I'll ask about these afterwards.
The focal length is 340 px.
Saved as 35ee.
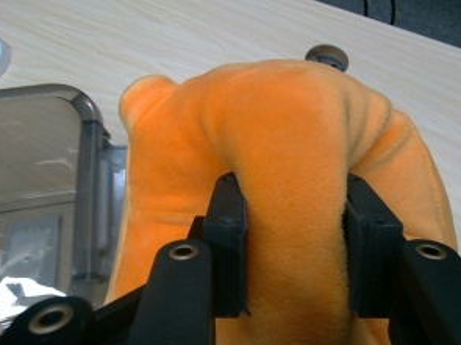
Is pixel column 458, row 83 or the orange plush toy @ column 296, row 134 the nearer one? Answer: The orange plush toy @ column 296, row 134.
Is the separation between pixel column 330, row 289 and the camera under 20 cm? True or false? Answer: True.
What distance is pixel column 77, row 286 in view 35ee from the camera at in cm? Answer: Approximately 19.2 cm.
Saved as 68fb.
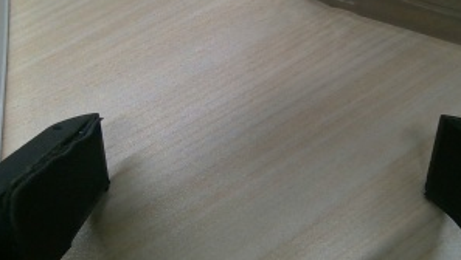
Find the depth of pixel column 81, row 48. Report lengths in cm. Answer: Approximately 12.3 cm.
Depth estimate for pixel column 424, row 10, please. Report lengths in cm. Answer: Approximately 12.7 cm.
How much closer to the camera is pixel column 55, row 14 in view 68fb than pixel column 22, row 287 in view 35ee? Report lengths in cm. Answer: 18.6 cm.
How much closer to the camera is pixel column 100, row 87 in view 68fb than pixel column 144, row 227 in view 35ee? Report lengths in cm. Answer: 3.0 cm.
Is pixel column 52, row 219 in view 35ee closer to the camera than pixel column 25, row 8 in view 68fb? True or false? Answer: False.
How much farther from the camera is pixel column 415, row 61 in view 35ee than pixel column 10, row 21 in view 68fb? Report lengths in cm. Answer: 24.3 cm.
